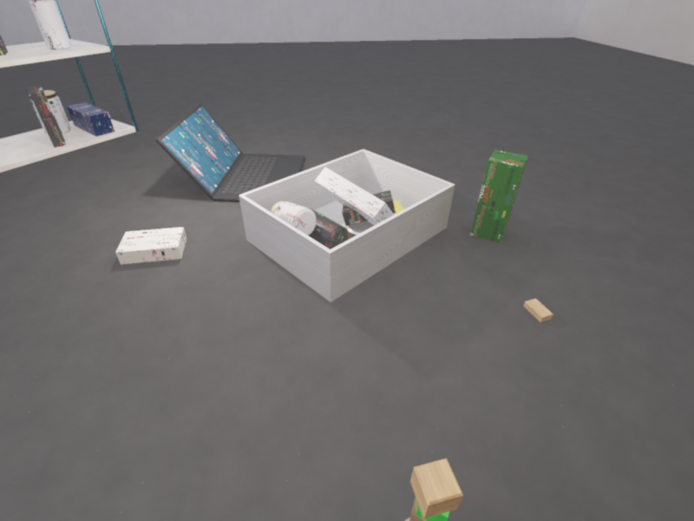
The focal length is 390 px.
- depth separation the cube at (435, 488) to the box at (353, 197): 0.578m
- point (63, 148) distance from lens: 1.343m
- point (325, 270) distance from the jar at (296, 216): 0.151m
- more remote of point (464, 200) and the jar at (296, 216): point (464, 200)
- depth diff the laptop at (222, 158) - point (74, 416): 0.637m
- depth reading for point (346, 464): 0.521m
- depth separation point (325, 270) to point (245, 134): 0.787m
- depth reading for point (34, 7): 1.212m
